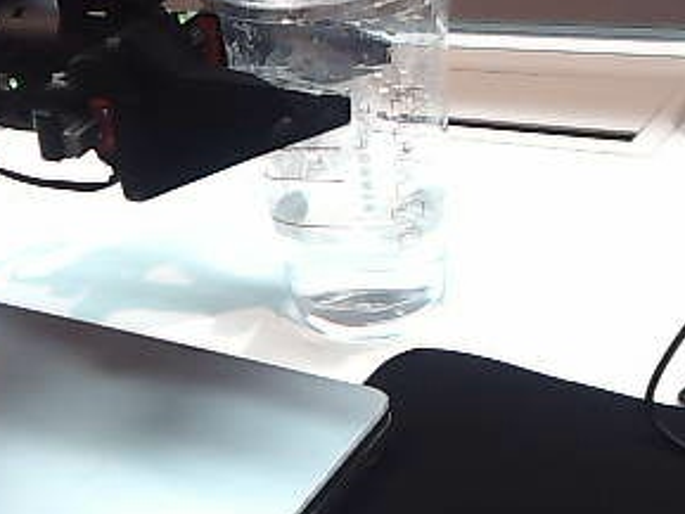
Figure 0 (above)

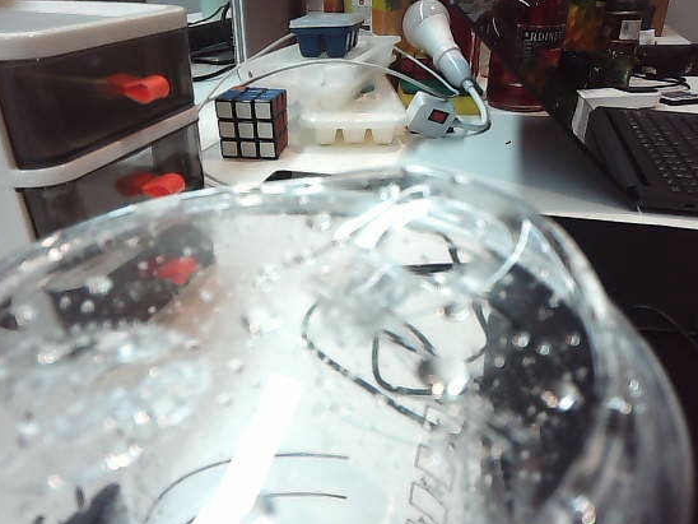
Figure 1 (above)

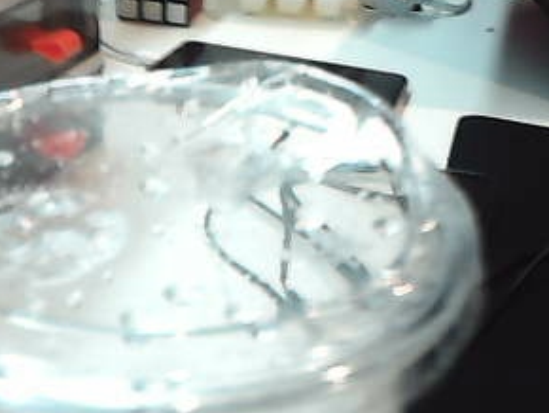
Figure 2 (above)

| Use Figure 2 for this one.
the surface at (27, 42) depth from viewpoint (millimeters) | 378 |
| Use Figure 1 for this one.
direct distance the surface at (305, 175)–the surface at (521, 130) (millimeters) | 285 |
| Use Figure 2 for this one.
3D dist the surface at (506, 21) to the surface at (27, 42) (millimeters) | 480 |
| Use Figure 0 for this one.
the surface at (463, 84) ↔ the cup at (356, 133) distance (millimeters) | 307 |
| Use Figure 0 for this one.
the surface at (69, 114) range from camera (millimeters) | 371 |
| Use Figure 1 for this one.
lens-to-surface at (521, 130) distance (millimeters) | 674 |
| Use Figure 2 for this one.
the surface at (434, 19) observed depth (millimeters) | 723 |
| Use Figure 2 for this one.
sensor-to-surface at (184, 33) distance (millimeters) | 647 |
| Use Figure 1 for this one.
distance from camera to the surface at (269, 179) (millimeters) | 525 |
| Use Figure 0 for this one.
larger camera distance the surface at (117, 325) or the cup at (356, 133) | surface at (117, 325) |
